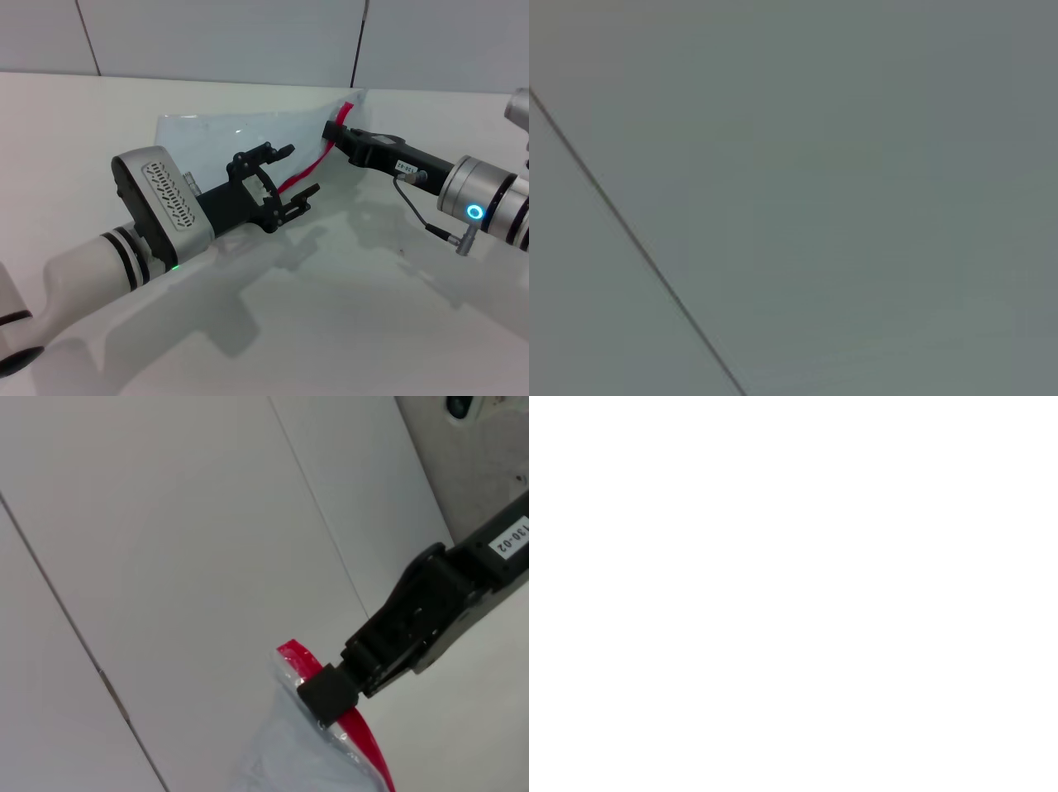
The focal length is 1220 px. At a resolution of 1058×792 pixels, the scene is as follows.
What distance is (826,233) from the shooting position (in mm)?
490

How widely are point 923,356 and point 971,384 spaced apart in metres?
0.02

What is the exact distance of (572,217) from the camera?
58.3 centimetres

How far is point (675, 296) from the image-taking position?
56.9cm

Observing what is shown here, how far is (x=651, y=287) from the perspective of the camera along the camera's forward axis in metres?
0.58

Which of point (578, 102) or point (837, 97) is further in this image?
point (578, 102)

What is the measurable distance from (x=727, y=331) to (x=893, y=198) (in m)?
0.14

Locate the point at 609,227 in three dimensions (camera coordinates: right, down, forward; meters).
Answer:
(-0.087, 0.014, 0.571)

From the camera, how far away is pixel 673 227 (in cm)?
54.2

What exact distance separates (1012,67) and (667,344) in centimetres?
25.9

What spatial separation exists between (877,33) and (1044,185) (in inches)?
3.05

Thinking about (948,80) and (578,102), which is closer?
(948,80)

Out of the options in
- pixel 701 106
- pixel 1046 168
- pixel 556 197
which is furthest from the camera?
pixel 556 197

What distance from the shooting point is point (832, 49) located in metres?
0.44

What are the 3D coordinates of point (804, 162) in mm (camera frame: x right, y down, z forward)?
(4, -14, 477)

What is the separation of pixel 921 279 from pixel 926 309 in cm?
1.4

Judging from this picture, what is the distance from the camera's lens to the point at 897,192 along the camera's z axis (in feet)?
1.50

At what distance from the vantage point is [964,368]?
0.49 metres

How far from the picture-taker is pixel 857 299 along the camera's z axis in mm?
500

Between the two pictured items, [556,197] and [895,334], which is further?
[556,197]

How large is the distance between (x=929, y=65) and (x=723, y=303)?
7.01 inches

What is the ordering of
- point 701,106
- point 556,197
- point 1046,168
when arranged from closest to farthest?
1. point 1046,168
2. point 701,106
3. point 556,197

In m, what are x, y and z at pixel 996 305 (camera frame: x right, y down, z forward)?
(0.076, 0.041, 0.458)
